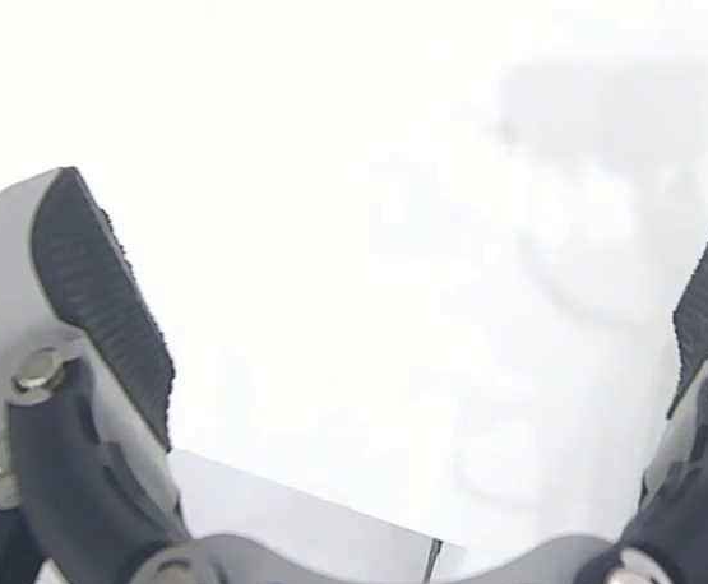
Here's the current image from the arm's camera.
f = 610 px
The depth at the point at [110, 523] is 0.076 m.
The distance between the lens and the point at [31, 75] is 0.258 m.
Comparing the point at [198, 131] with the point at [523, 142], the object at greater depth is the point at [198, 131].
